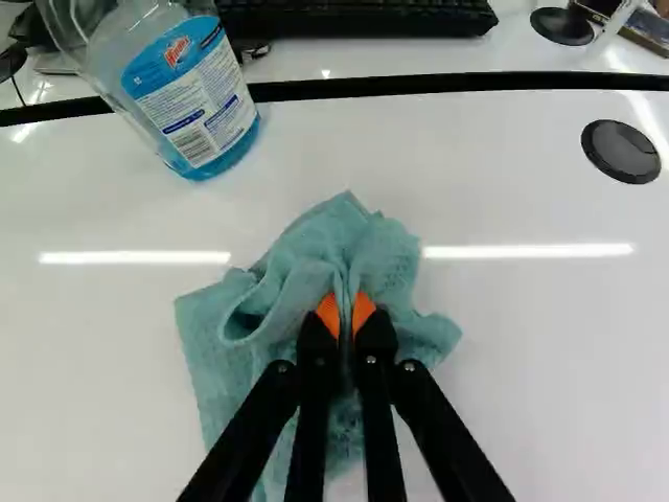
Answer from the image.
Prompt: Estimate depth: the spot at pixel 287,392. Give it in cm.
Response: 11.5cm

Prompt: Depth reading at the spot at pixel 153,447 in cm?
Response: 18.4cm

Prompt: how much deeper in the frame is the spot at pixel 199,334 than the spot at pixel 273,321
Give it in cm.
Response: 4.6cm

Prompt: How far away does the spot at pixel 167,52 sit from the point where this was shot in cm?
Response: 16.8cm

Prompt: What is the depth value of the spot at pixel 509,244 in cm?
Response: 23.5cm

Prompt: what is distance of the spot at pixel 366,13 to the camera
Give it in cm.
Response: 30.5cm

